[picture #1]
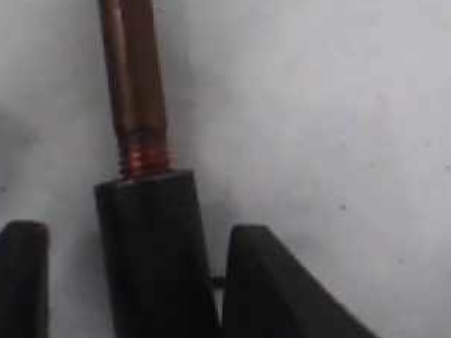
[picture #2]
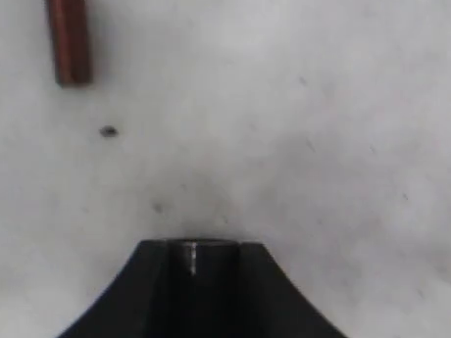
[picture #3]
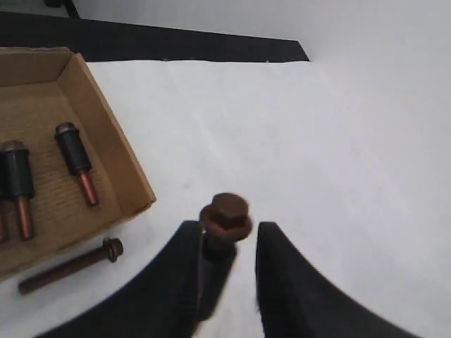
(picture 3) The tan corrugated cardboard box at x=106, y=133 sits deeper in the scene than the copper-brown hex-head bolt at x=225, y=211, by 187mm.
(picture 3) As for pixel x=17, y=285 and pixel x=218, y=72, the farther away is pixel x=218, y=72.
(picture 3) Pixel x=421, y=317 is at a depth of 518mm.
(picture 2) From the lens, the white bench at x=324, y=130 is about 138mm away.
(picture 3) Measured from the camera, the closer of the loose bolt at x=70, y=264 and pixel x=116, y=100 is the loose bolt at x=70, y=264.
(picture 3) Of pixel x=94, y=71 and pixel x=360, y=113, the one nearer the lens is pixel x=94, y=71.
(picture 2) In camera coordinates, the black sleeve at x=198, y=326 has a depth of 104mm.
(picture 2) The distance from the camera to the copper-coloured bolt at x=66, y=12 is 107mm.
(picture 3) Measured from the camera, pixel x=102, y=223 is 295mm away.
